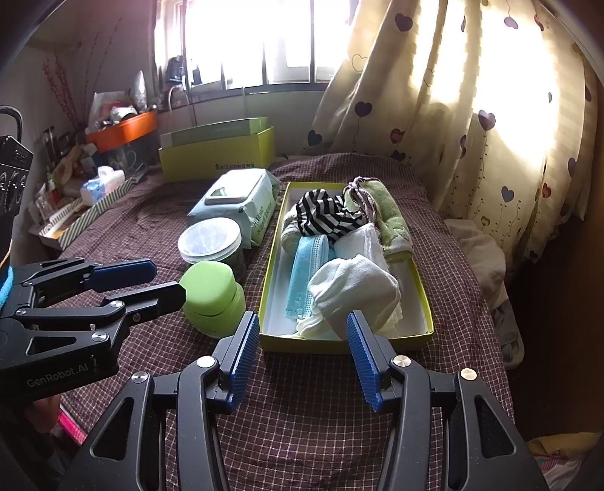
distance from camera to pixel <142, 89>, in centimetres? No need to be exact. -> 53
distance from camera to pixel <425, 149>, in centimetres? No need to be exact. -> 56
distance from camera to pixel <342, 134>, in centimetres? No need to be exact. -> 56
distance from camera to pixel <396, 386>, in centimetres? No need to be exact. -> 7
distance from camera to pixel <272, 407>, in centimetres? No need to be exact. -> 16
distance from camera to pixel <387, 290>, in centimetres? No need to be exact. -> 16
